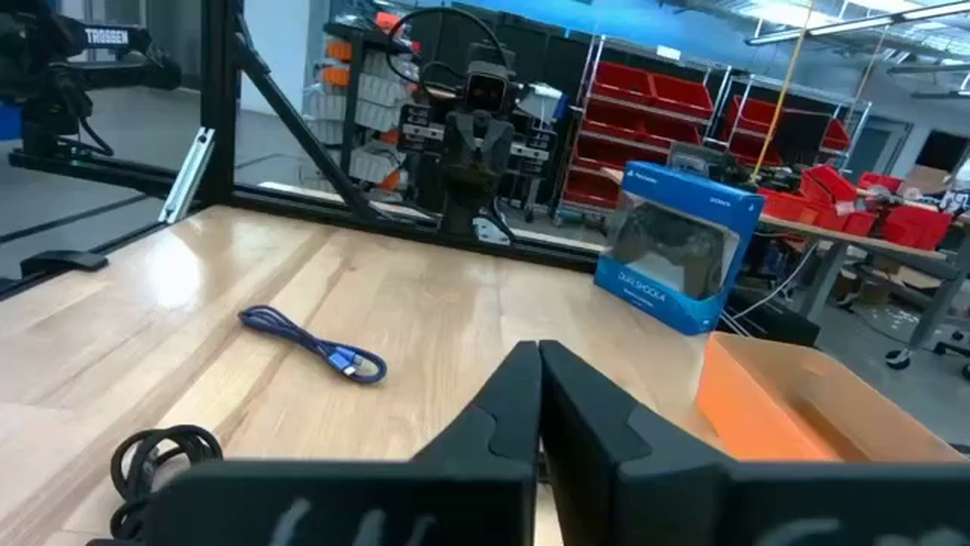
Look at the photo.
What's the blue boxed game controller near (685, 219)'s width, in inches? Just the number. 6.8
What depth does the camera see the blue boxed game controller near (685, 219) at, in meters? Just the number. 0.614
